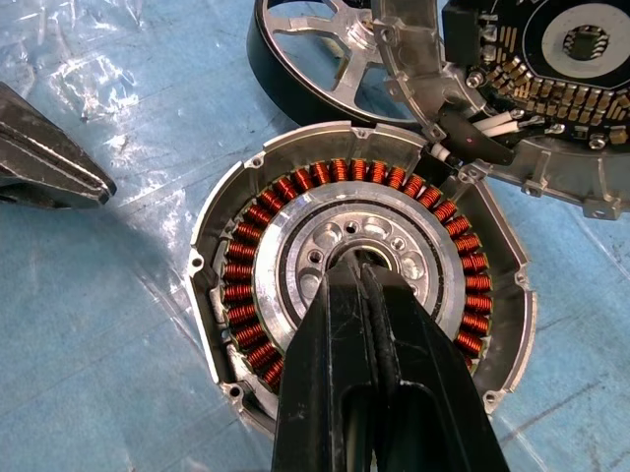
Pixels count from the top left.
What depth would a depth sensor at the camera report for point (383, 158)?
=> The camera is 123 millimetres from point (383, 158).
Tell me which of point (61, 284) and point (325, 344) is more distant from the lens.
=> Point (61, 284) is the farther one.
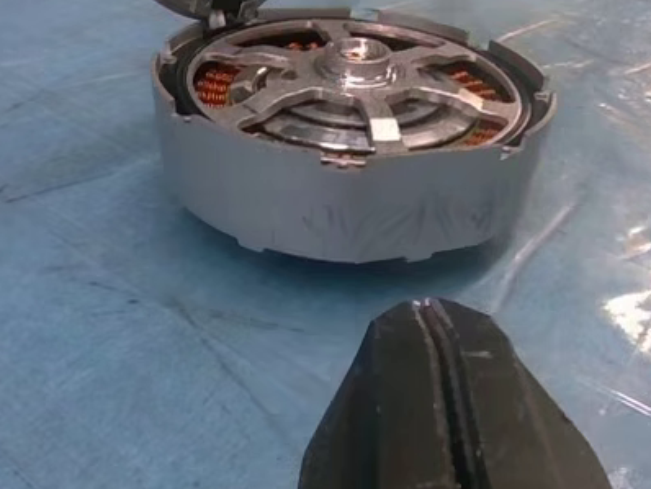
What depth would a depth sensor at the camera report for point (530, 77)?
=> The camera is 159 millimetres from point (530, 77).
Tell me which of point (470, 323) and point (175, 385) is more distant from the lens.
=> Point (175, 385) is the farther one.
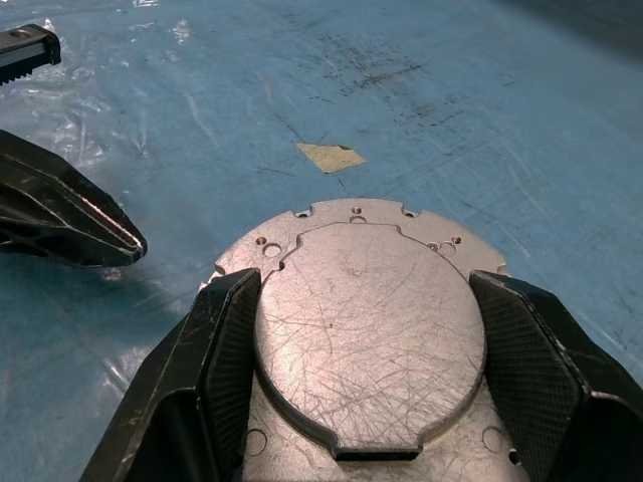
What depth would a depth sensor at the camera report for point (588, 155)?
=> The camera is 222 millimetres from point (588, 155).
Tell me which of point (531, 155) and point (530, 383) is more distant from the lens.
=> Point (531, 155) is the farther one.
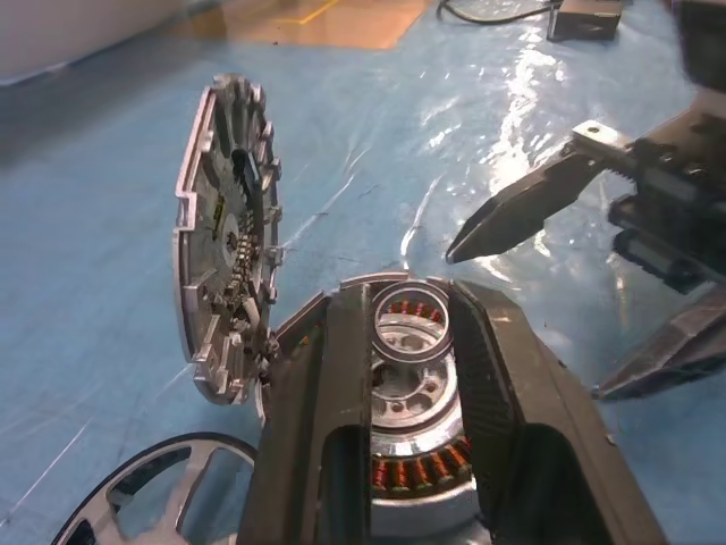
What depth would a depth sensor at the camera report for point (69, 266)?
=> The camera is 256 millimetres from point (69, 266).
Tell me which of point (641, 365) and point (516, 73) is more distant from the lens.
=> Point (516, 73) is the farther one.
